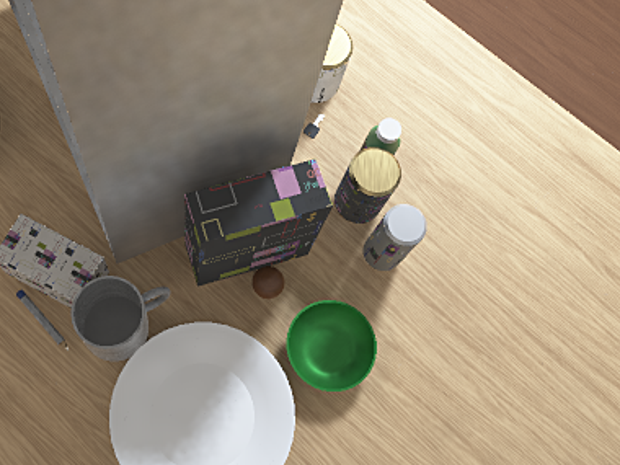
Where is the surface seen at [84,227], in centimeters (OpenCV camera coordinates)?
(-30.5, -0.6, 109.2)

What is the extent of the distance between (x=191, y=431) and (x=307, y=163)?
1.211 feet

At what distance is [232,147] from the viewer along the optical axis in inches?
34.51

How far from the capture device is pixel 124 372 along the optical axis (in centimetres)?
102.4

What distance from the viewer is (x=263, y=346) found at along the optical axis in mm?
1058

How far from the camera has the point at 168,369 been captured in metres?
1.050

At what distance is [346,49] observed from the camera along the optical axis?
1.100m

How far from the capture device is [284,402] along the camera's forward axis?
3.431 feet

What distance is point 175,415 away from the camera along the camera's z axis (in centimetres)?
103.8

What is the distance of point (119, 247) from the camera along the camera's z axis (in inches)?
40.20

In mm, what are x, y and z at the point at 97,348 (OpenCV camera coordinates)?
(-249, 136, 955)

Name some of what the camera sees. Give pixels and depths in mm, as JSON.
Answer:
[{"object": "mug", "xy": [113, 315], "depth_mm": 1061}, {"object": "can", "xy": [395, 237], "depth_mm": 1007}, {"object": "box", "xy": [255, 221], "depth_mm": 909}, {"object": "bowl", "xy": [332, 346], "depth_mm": 1091}]
